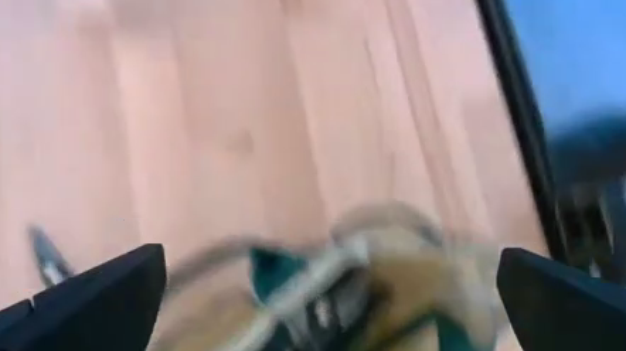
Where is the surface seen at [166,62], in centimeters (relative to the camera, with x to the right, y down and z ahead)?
(-11.9, -9.1, 36.6)

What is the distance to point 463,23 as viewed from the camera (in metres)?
0.441

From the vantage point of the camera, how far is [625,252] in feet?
1.204

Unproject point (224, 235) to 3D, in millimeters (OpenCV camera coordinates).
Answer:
(-67, 46, 343)

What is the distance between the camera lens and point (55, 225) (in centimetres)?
31.7

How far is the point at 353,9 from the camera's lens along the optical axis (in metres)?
0.419

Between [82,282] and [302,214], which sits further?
[302,214]

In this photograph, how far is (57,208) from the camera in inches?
12.61

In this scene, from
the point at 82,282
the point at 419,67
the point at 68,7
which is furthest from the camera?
the point at 419,67

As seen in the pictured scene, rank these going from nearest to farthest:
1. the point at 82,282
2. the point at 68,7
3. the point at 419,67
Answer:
the point at 82,282 → the point at 68,7 → the point at 419,67

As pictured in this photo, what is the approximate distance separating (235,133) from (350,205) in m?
0.109

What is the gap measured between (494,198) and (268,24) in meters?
0.246

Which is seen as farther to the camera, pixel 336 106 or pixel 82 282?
pixel 336 106

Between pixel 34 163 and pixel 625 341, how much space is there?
358 mm

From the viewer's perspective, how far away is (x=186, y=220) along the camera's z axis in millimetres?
340

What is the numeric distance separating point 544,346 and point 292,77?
325 mm

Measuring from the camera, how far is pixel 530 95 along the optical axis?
440 mm

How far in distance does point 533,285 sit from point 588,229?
0.349m

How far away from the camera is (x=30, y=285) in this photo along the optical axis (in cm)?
30.4

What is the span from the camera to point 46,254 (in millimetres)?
311

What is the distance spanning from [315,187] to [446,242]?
11.8 centimetres

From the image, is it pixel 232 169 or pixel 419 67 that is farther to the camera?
pixel 419 67

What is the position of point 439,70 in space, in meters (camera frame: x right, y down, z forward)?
(0.113, -0.095, 0.422)
